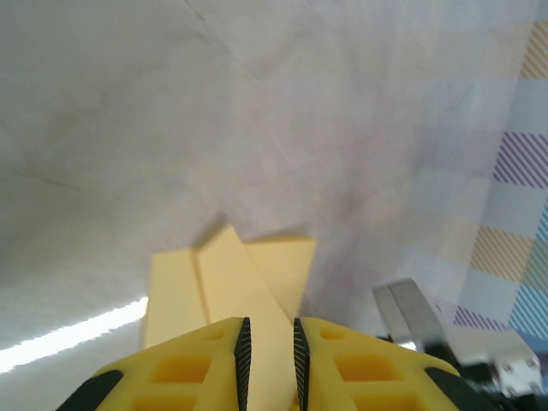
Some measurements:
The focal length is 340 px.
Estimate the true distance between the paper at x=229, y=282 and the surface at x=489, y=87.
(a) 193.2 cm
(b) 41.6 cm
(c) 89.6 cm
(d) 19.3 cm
b
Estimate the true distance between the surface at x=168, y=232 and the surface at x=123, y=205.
2.0 cm
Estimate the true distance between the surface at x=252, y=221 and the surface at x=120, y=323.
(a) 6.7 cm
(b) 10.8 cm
a
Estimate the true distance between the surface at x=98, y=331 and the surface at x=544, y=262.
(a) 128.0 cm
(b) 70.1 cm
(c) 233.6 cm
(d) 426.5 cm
b
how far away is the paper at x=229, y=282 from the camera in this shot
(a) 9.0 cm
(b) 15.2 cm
b
